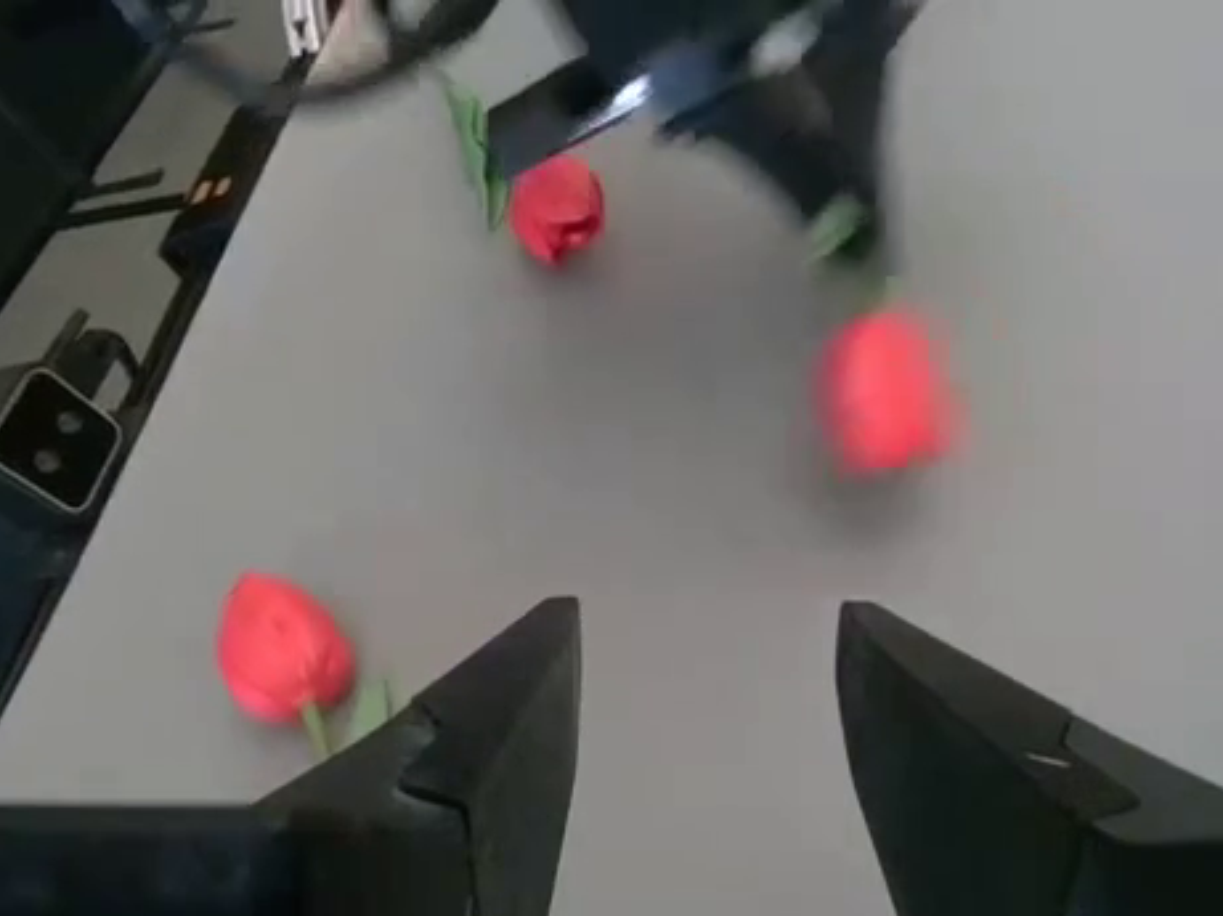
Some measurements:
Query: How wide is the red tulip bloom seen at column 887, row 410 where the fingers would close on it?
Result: 31 mm
